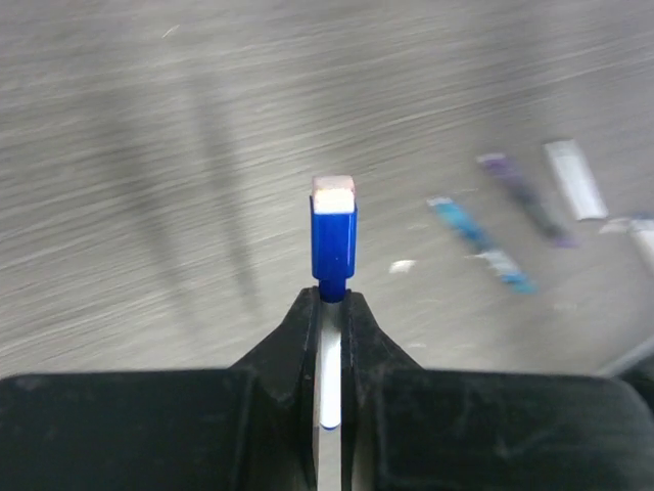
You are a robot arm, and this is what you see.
farther from viewpoint the surface at (438,303) vs the surface at (99,308) = the surface at (438,303)
camera-to-surface at (425,330) distance = 30.9 cm
the surface at (425,330) to the surface at (21,131) dist = 25.6 cm
the surface at (567,237) camera depth = 35.3 cm
the surface at (21,131) range from camera = 18.4 cm
